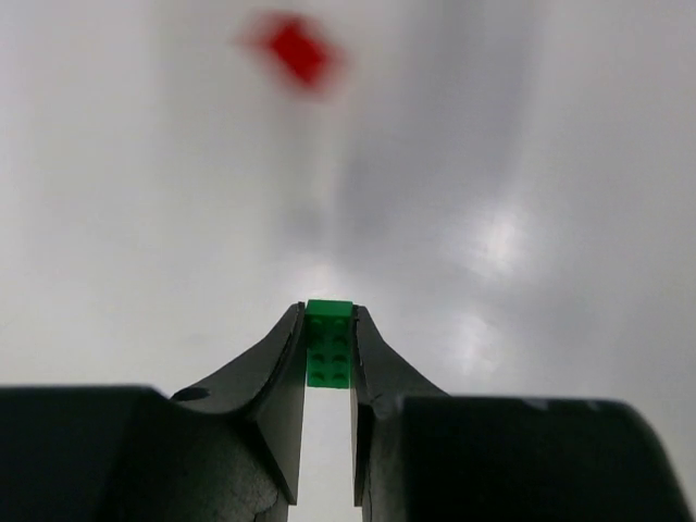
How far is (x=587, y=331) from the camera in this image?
0.744ft

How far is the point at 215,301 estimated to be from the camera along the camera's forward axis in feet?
0.773

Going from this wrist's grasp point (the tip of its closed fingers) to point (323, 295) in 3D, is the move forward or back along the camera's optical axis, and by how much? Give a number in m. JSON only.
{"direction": "forward", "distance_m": 0.081}

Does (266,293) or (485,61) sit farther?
(266,293)

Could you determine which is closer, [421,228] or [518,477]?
[518,477]

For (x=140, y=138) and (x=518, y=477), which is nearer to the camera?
(x=518, y=477)

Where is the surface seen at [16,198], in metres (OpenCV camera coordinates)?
(-0.178, -0.035, 0.226)

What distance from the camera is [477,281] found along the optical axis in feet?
0.731

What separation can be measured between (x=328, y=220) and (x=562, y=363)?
0.150 m

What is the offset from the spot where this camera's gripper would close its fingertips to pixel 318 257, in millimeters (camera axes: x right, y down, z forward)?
(-9, -21, 75)

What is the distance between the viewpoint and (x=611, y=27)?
18.7cm

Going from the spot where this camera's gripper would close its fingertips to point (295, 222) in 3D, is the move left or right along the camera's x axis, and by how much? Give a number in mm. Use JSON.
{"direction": "left", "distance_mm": 21}

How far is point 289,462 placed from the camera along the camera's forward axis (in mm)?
92

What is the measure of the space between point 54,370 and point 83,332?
3.5cm

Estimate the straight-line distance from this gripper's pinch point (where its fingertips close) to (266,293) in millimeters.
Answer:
91

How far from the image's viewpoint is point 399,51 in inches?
7.69

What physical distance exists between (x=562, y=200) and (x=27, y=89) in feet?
0.893

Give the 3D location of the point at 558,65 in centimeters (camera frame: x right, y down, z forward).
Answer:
(9.7, -9.1, 19.3)

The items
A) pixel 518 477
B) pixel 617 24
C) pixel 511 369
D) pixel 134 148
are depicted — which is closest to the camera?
pixel 518 477

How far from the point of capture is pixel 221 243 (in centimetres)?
22.6

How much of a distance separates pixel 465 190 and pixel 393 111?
0.173ft

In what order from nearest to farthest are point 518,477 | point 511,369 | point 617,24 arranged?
1. point 518,477
2. point 617,24
3. point 511,369

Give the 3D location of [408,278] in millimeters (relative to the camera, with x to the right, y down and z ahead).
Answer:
(33, 8, 225)

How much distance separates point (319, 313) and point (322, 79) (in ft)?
0.400

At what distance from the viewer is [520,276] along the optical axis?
22.1cm

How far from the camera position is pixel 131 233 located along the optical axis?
22.8 cm

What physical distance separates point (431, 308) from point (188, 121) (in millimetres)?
157
